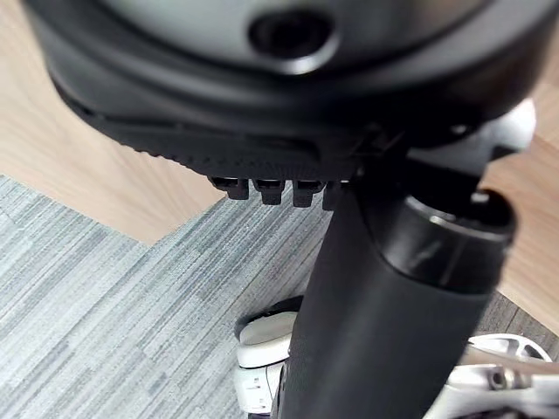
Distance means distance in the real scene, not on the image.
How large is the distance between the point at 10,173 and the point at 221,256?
395mm

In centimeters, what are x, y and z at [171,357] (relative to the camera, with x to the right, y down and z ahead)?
(-25.3, 28.2, 55.2)

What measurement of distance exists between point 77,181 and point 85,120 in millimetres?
312

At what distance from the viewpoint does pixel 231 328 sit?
0.569m

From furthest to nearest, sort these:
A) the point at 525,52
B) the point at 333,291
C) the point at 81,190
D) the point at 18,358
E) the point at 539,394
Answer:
the point at 18,358 > the point at 81,190 > the point at 539,394 > the point at 333,291 > the point at 525,52

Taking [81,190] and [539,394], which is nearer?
[539,394]

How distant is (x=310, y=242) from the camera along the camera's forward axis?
615 mm

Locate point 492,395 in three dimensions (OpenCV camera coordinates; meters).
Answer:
(0.115, 0.098, 0.147)

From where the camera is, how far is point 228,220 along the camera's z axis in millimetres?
621

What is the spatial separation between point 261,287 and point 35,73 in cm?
49.0

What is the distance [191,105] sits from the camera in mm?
47

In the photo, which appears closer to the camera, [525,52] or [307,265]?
[525,52]

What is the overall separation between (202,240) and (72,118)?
392 mm

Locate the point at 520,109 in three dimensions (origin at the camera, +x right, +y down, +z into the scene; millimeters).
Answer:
(41, -21, 46)

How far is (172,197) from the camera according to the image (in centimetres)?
45.3

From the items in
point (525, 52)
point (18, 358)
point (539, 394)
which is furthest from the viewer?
point (18, 358)

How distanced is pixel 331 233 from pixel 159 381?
0.636m

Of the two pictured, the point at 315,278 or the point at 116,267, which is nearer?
the point at 315,278

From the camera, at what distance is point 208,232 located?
61.3 centimetres

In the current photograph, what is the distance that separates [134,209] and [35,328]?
1.356ft

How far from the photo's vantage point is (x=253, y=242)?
0.612 m

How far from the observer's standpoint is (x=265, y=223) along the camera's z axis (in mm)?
623

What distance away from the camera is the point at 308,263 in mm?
604
